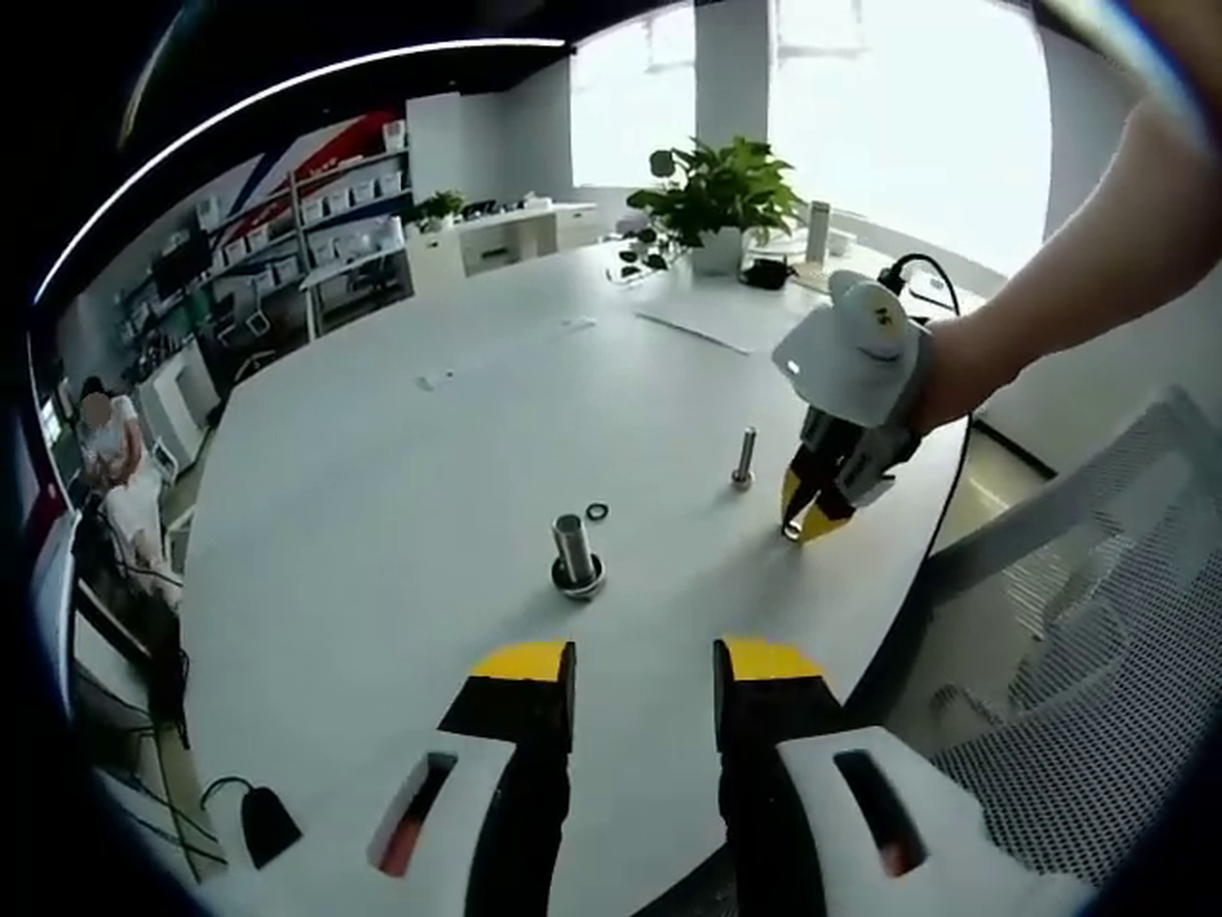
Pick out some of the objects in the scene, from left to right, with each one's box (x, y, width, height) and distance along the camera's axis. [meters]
white plastic box: [309, 239, 27, 28], 3.413 m
white plastic box: [351, 180, 25, 26], 3.341 m
white plastic box: [376, 170, 27, 27], 3.511 m
white cabinet: [405, 231, 61, 65], 2.423 m
green potted plant: [407, 189, 59, 42], 2.582 m
green potted plant: [621, 136, 181, 141], 0.761 m
small metal bolt: [731, 426, 25, 65], 0.346 m

